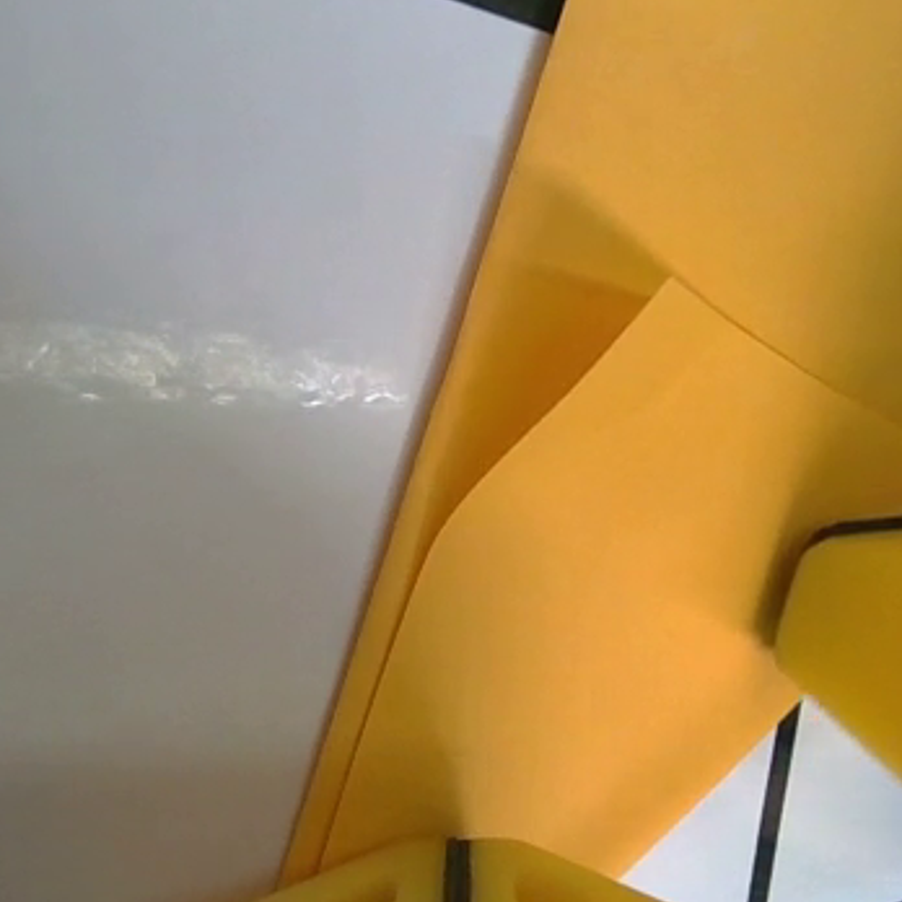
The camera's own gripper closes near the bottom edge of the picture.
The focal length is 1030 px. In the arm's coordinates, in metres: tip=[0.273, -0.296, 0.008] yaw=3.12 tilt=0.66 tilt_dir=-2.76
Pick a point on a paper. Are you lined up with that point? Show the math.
Paper: at (732, 353)
Going straight down, the gripper lands at: (446, 879)
Error right in the picture ≈ 0.034 m
Error up in the picture ≈ 0.047 m
Picture right, in the arm's axes = (cos(yaw), sin(yaw)) = (cos(3.12), sin(3.12)) = (-1.000, 0.022)
Picture up, in the arm's axes = (-sin(yaw), cos(yaw)) = (-0.022, -1.000)
Move = error right × picture right + error up × picture up = 0.034 × (-1.000, 0.022) + 0.047 × (-0.022, -1.000) = (-0.035, -0.046) m
Target = tip + move = (0.273, -0.296) + (-0.035, -0.046) = (0.238, -0.342) m
Distance to move = √((-0.035)² + (-0.046)²) = 0.058 m
Lined up (within 0.02 m)? 0.058 ≥ 0.02, so no
